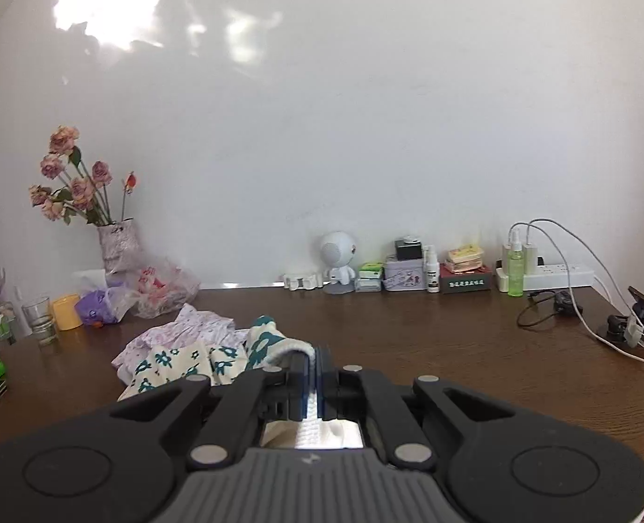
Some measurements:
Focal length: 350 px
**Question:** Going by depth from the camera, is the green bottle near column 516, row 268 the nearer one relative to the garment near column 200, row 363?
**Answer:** No

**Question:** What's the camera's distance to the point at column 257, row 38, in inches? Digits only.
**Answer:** 28.5

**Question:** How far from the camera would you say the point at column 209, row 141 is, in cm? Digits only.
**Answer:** 83.6

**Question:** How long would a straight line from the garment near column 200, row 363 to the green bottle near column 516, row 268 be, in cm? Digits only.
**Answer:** 56.4

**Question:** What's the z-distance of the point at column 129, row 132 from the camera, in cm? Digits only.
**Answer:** 89.4

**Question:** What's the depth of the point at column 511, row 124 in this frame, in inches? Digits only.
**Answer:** 24.5

